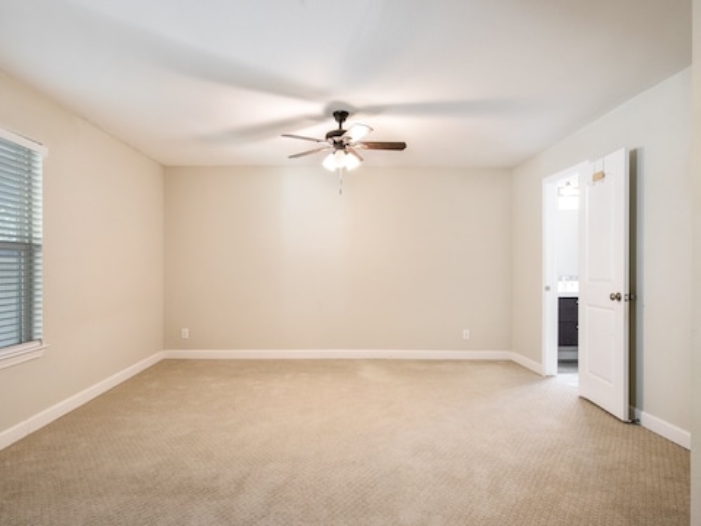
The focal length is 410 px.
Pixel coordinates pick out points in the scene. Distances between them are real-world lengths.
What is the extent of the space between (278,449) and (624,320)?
269cm

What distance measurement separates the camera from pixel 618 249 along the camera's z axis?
3.23 m

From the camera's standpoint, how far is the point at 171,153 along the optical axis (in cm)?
451

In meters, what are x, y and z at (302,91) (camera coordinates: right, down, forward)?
(-0.35, -1.22, 2.91)

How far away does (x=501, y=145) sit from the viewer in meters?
4.31

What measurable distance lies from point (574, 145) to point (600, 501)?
3.09 metres

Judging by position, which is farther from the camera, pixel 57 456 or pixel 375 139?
pixel 375 139

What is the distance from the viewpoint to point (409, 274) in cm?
527

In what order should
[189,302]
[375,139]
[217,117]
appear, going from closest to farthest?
[217,117], [375,139], [189,302]

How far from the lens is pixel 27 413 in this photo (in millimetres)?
2790

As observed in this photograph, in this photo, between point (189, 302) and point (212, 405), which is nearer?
point (212, 405)

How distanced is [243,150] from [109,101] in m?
1.52

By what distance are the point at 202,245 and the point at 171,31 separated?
3312mm

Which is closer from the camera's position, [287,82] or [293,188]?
[287,82]

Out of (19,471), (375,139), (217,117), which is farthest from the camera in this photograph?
(375,139)

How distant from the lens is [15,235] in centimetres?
269

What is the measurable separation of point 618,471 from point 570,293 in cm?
304

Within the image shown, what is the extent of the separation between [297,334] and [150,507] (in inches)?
129

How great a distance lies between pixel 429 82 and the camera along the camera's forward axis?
280cm

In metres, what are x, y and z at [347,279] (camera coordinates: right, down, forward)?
(-0.05, 0.21, 5.23)

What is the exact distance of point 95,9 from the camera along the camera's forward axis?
193 centimetres

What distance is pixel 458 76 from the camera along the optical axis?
272cm

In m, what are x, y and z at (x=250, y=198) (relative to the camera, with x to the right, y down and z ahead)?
(-1.28, -0.82, 5.17)
